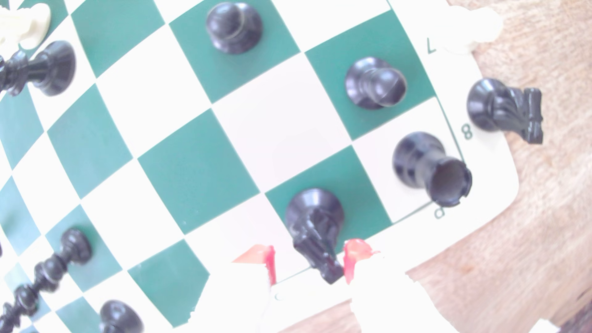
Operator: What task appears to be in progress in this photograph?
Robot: The gripper appears to be picking up or placing a black chess piece on the board.
Operator: What distance separates the point at (461, 219) from the camera?
Robot: 15 cm.
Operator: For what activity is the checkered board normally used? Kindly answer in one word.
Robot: Chess
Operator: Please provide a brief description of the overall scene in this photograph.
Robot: The photograph looks down at a tilted board of green and white squares, with several glossy black pieces standing on it and pale pieces partly visible near the edges. The board rests on a wooden surface. A gripper with reddish tips reaches in from the bottom of the view.
Operator: Judging from the image, how far is the point at (502, 44) from the black rook @ (426, 166)?
Robot: 7 cm.
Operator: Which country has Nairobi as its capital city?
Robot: Nairobi is the capital city of Kenya.
Operator: Please tell me whether the point at (81, 166) or the black rook @ (426, 166) is farther from the camera.
Robot: The point at (81, 166).
